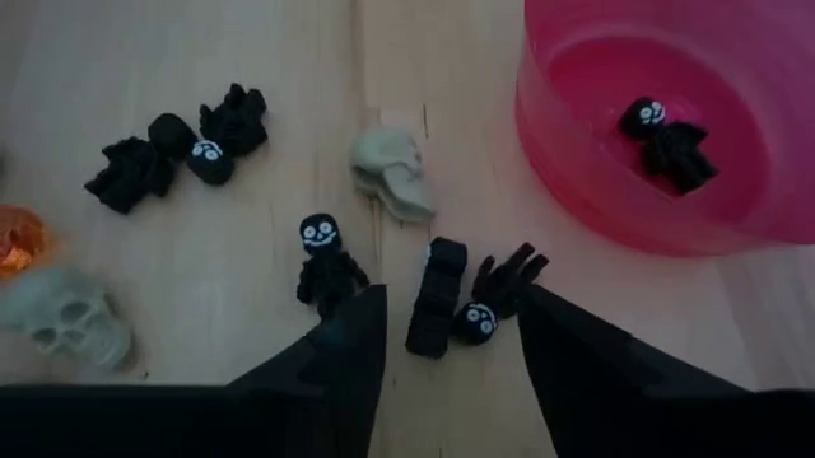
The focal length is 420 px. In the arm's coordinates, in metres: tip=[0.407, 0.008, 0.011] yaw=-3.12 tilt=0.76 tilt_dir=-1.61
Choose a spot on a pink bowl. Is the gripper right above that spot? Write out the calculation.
Pink bowl: pixel (662, 127)
Spot straight below the gripper: (448, 306)
Offset right in the picture ≈ 0.073 m
Offset up in the picture ≈ 0.060 m
Picture right, in the arm's axes = (cos(yaw), sin(yaw)) = (cos(-3.12), sin(-3.12)) = (-1.000, -0.022)
Picture up, in the arm's axes = (-sin(yaw), cos(yaw)) = (0.022, -1.000)
Move = offset right * picture right + offset up * picture up = 0.073 * (-1.000, -0.022) + 0.060 * (0.022, -1.000) = (-0.072, -0.062) m
Target = tip + move = (0.407, 0.008) + (-0.072, -0.062) = (0.335, -0.054) m
Distance to move = sqrt((-0.072)^2 + (-0.062)^2) = 0.095 m
Lined up (within 0.02 m)? 0.095 >= 0.02, so no
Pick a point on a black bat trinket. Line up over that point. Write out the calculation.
Black bat trinket: pixel (465, 305)
Spot straight below the gripper: (448, 306)
Offset right in the picture ≈ 0.007 m
Offset up in the picture ≈ 0.003 m
Picture right, in the arm's axes = (cos(yaw), sin(yaw)) = (cos(-3.12), sin(-3.12)) = (-1.000, -0.022)
Picture up, in the arm's axes = (-sin(yaw), cos(yaw)) = (0.022, -1.000)
Move = offset right * picture right + offset up * picture up = 0.007 * (-1.000, -0.022) + 0.003 * (0.022, -1.000) = (-0.007, -0.003) m
Target = tip + move = (0.407, 0.008) + (-0.007, -0.003) = (0.400, 0.005) m
Distance to move = sqrt((-0.007)^2 + (-0.003)^2) = 0.008 m
Lined up before moving (within 0.02 m)? 0.008 < 0.02, so yes
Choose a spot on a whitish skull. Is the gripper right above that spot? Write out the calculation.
Whitish skull: pixel (396, 172)
Spot straight below the gripper: (448, 306)
Offset right in the picture ≈ -0.015 m
Offset up in the picture ≈ 0.039 m
Picture right, in the arm's axes = (cos(yaw), sin(yaw)) = (cos(-3.12), sin(-3.12)) = (-1.000, -0.022)
Picture up, in the arm's axes = (-sin(yaw), cos(yaw)) = (0.022, -1.000)
Move = offset right * picture right + offset up * picture up = -0.015 * (-1.000, -0.022) + 0.039 * (0.022, -1.000) = (0.016, -0.039) m
Target = tip + move = (0.407, 0.008) + (0.016, -0.039) = (0.423, -0.031) m
Distance to move = sqrt(0.016^2 + (-0.039)^2) = 0.042 m
Lined up (within 0.02 m)? 0.042 >= 0.02, so no
